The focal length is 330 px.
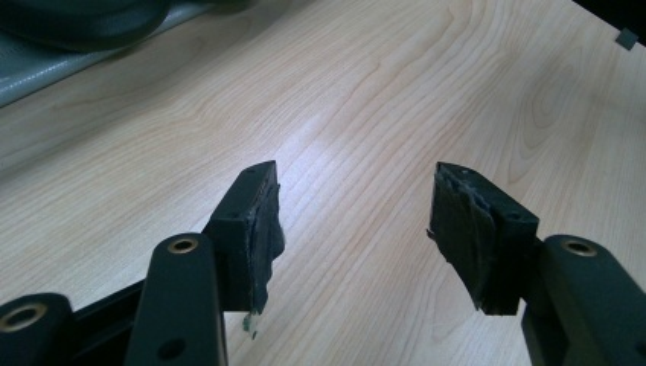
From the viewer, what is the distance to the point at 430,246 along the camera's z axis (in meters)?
0.189

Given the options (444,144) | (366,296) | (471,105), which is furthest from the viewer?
(471,105)

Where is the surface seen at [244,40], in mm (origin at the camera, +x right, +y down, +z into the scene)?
(-55, -100, 231)

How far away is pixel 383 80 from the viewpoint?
0.814 feet

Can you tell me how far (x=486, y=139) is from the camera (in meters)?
0.246

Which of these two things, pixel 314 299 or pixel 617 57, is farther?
pixel 617 57

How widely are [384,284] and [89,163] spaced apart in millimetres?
160

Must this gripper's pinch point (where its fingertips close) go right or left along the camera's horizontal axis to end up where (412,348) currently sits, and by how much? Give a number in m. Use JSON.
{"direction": "right", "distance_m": 0.033}

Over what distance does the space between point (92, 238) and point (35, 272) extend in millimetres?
22

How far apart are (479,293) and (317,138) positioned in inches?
5.74

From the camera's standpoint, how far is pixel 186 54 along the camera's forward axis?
212 millimetres

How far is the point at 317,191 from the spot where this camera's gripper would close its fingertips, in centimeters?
7.7

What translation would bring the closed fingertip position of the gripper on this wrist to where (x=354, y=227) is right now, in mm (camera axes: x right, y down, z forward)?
(7, 23, 70)

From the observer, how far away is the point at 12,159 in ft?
0.503

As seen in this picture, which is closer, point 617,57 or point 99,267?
point 99,267

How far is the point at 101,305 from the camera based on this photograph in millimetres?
64

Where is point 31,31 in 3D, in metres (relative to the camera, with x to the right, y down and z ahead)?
(-0.142, -0.074, 0.160)

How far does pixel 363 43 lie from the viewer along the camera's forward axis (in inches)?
10.40

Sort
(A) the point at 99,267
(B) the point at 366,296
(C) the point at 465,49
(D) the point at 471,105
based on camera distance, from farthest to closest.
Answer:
(C) the point at 465,49, (D) the point at 471,105, (B) the point at 366,296, (A) the point at 99,267

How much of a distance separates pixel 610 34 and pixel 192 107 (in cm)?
49.0

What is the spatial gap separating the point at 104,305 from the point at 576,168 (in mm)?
311

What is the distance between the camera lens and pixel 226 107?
0.199 meters

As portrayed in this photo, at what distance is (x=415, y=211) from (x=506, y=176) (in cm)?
8.5

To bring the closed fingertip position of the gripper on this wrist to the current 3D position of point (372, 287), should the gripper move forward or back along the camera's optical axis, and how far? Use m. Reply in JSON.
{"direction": "forward", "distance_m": 0.057}

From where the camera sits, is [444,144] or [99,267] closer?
[99,267]

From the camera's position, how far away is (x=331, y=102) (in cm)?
22.4

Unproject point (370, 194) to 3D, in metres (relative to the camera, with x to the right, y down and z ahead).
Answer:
(0.028, 0.007, 0.196)
